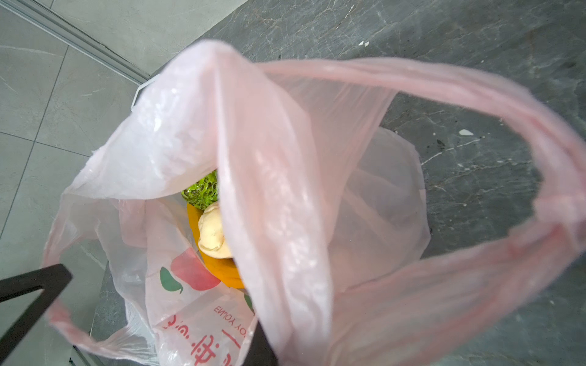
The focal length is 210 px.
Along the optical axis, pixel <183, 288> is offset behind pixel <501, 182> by 43 mm.
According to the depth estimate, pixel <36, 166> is 496 mm from the camera.
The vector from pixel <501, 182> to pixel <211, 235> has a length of 264 mm.
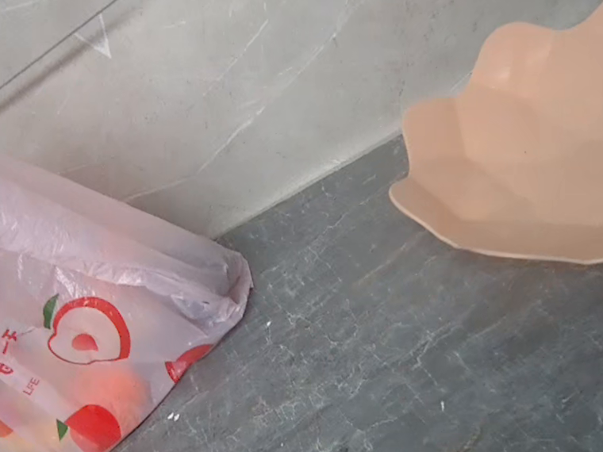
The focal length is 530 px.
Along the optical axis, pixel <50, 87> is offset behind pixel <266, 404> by 141 mm.
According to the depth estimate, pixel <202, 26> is 528 mm from the camera.
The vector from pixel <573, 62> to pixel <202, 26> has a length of 317 mm.
